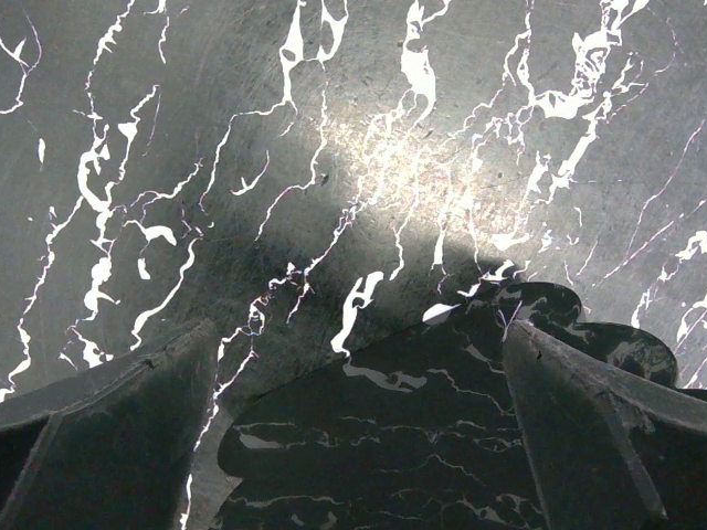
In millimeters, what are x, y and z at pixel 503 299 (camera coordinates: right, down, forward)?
(88, 20, 277)

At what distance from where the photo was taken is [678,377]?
0.317 meters

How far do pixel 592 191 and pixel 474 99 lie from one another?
0.294 ft

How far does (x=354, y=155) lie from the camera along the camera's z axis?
243mm

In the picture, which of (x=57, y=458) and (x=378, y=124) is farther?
(x=378, y=124)

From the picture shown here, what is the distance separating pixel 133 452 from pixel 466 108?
8.59 inches

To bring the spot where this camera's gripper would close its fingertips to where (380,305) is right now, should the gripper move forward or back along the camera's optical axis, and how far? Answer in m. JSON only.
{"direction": "forward", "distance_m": 0.119}

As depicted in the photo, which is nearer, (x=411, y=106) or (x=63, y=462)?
(x=63, y=462)

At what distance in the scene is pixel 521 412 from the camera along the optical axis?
132 millimetres

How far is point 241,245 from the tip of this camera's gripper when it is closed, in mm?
118

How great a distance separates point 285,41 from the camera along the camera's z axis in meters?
0.224

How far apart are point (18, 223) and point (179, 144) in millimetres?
85

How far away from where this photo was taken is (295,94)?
0.231m

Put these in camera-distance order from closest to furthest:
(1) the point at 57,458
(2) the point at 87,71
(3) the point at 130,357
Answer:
(1) the point at 57,458 < (3) the point at 130,357 < (2) the point at 87,71

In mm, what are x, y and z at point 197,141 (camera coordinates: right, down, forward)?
(-75, -59, 230)

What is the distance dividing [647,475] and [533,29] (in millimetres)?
228

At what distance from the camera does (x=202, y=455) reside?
0.910ft

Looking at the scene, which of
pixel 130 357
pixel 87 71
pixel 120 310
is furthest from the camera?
pixel 120 310

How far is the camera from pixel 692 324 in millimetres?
306

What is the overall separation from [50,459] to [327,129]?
19.9cm

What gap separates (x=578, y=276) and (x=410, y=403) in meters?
0.137

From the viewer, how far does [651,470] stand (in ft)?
0.254

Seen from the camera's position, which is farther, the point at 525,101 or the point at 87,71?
the point at 525,101

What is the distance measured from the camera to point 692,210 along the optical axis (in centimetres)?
28.3

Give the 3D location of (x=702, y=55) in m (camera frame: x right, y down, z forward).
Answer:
(0.194, -0.116, 0.257)

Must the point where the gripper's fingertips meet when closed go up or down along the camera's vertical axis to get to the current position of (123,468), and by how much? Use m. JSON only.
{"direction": "down", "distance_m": 0.017}

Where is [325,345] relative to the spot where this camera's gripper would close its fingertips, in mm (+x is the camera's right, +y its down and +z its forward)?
(-18, 26, 120)
